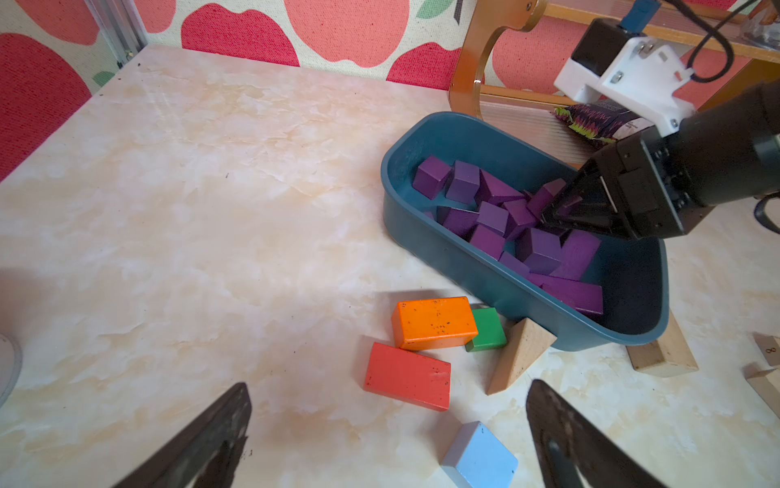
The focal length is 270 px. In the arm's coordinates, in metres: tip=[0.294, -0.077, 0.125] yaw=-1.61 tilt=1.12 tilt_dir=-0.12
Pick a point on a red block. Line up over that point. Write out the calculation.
Red block: at (407, 377)
Spot straight below the gripper: (358, 424)
Offset right in the image ≈ 0.032 m
Offset up in the image ≈ 0.025 m
Image right, in the arm's axes = (cos(yaw), sin(yaw)) = (cos(-1.61), sin(-1.61)) = (-0.039, -0.999)
Image up, in the arm's axes = (-sin(yaw), cos(yaw)) = (0.999, -0.039)
Move = offset right × image right + offset up × image up = 0.032 × (-0.039, -0.999) + 0.025 × (0.999, -0.039) = (0.024, -0.033) m
New position = tip + move = (0.294, -0.077) + (0.024, -0.033) = (0.318, -0.110) m
Length of the move = √(0.024² + (-0.033)²) = 0.041 m
Lined up to begin with (within 0.02 m)? 0.041 ≥ 0.02, so no
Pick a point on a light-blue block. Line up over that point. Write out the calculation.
Light-blue block: at (480, 465)
Spot straight below the gripper: (358, 424)
Offset right in the image ≈ 0.071 m
Offset up in the image ≈ -0.020 m
Image right, in the arm's axes = (cos(yaw), sin(yaw)) = (cos(-1.61), sin(-1.61)) = (-0.039, -0.999)
Image up, in the arm's axes = (-sin(yaw), cos(yaw)) = (0.999, -0.039)
Move = offset right × image right + offset up × image up = 0.071 × (-0.039, -0.999) + (-0.020) × (0.999, -0.039) = (-0.023, -0.070) m
New position = tip + move = (0.294, -0.077) + (-0.023, -0.070) = (0.271, -0.147) m
Length of the move = √((-0.023)² + (-0.070)²) = 0.074 m
Lined up to begin with (within 0.02 m)? 0.074 ≥ 0.02, so no
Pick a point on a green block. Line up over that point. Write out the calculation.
Green block: at (491, 339)
Spot straight below the gripper: (358, 424)
Offset right in the image ≈ 0.102 m
Offset up in the image ≈ 0.052 m
Image right, in the arm's axes = (cos(yaw), sin(yaw)) = (cos(-1.61), sin(-1.61)) = (-0.039, -0.999)
Image up, in the arm's axes = (-sin(yaw), cos(yaw)) = (0.999, -0.039)
Move = offset right × image right + offset up × image up = 0.102 × (-0.039, -0.999) + 0.052 × (0.999, -0.039) = (0.048, -0.104) m
New position = tip + move = (0.294, -0.077) + (0.048, -0.104) = (0.342, -0.181) m
Length of the move = √(0.048² + (-0.104)²) = 0.115 m
Lined up to begin with (within 0.02 m)? 0.115 ≥ 0.02, so no
